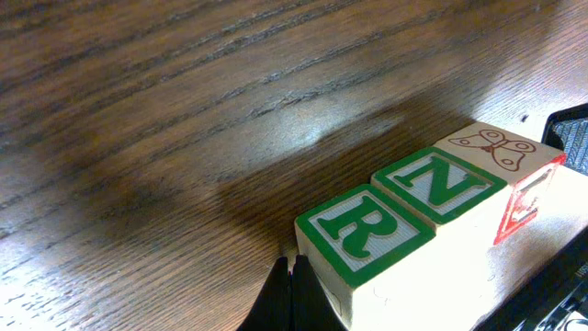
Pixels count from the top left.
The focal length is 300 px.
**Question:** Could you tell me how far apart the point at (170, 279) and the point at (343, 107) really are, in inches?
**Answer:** 2.6 in.

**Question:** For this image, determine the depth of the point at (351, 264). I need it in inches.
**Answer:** 3.0 in.

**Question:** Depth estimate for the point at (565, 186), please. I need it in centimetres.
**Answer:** 22.4 cm.

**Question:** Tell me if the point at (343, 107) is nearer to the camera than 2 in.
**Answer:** No.

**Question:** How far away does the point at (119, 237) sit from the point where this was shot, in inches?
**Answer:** 2.7 in.

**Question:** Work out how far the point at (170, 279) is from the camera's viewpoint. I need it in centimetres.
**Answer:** 8.1 cm.

